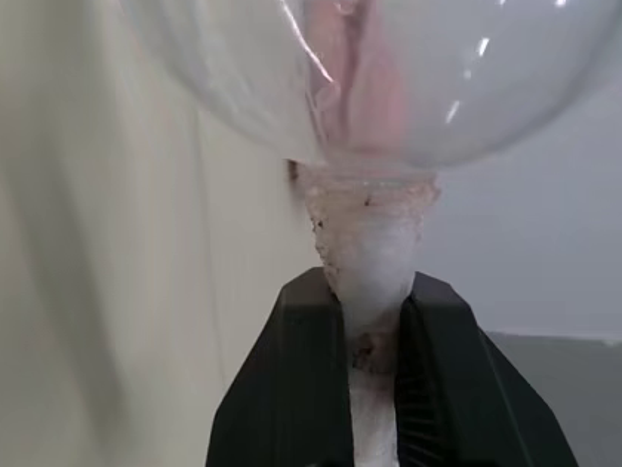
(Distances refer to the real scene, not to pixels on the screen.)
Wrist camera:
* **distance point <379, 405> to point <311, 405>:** 2.4 cm
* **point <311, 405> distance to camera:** 6.5 cm
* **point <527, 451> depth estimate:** 6.3 cm
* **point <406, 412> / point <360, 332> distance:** 1.2 cm
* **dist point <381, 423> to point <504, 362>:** 2.2 cm
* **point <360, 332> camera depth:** 8.2 cm
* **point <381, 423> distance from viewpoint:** 8.7 cm
